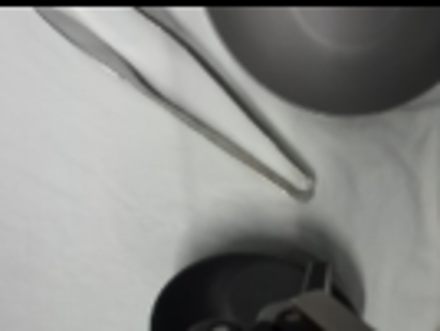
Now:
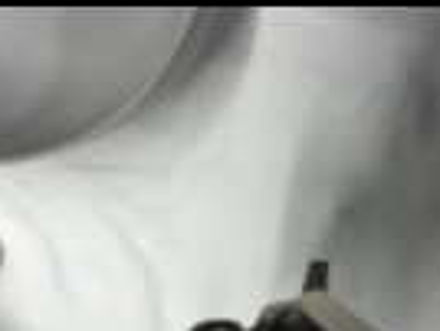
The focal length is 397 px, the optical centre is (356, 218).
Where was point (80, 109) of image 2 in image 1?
[383, 74]
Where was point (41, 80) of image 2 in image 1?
[343, 61]
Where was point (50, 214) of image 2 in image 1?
[345, 147]
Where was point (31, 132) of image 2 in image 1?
[369, 93]
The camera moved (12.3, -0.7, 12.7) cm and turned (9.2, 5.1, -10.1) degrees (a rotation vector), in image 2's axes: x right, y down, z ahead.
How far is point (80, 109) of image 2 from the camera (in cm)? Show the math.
In image 1: (383, 74)
Lens distortion: small
Without the rotation = (383, 74) rotated by (-9.2, -5.1, 10.1) degrees = (366, 146)
Parallax in x = 366 - 80 = 286 px
Pixels from centre = 366 - 356 = 10 px
Depth = (focal length · move right - pixels from centre · move ahead) / parallax = (397 · 12.3 - 10 · 12.7) / 286 = (4883.1 - 127) / 286 = 4756.1 / 286 = 16.6 cm
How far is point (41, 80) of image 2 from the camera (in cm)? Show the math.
In image 1: (343, 61)
Lens distortion: small
Without the rotation = (343, 61) rotated by (-9.2, -5.1, 10.1) degrees = (330, 127)
Parallax in x = 330 - 41 = 289 px
Pixels from centre = 330 - 356 = -26 px
Depth = (focal length · move right - pixels from centre · move ahead) / parallax = (397 · 12.3 - (-26) · 12.7) / 289 = (4883.1 - (-330.2)) / 289 = 5213.3 / 289 = 18.0 cm
